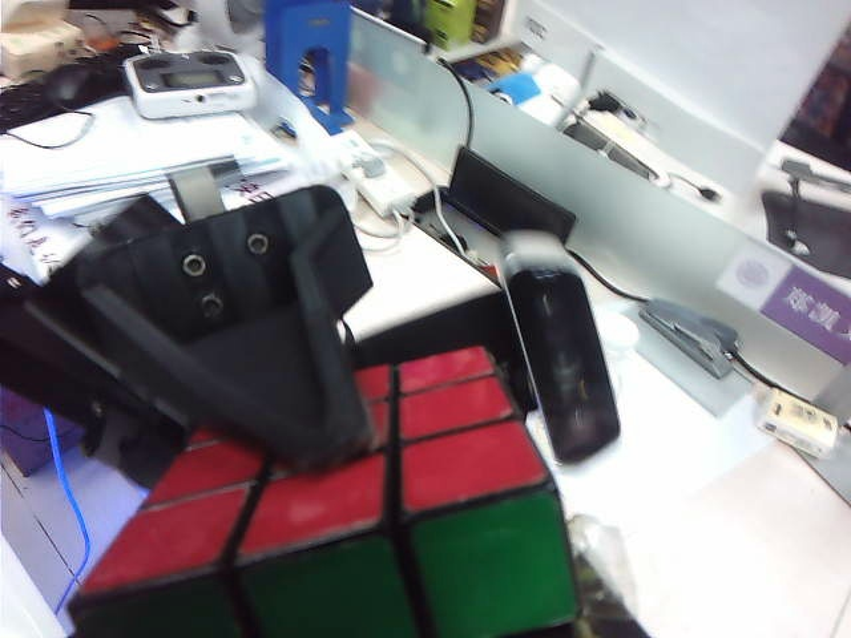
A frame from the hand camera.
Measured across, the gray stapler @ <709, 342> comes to 0.049 m.
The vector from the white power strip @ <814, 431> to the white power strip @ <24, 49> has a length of 1.237 m.
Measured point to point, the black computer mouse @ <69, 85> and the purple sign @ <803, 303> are 1.064 m apart.
